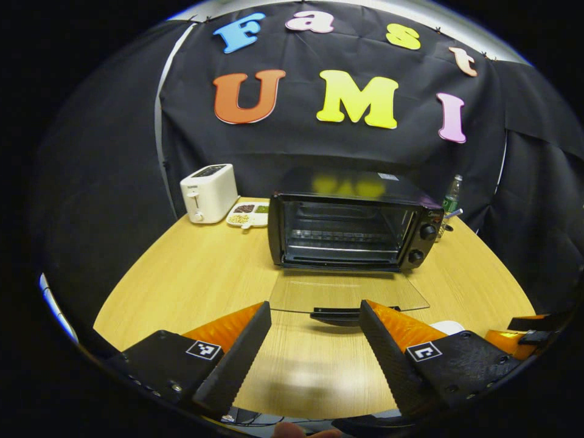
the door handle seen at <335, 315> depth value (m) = 0.244
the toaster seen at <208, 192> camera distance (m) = 0.553
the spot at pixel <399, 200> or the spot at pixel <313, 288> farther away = spot at pixel <313, 288>
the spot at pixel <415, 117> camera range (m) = 0.637
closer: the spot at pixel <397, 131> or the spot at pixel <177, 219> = spot at pixel <397, 131>
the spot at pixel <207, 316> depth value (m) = 0.302
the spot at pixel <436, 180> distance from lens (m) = 0.740
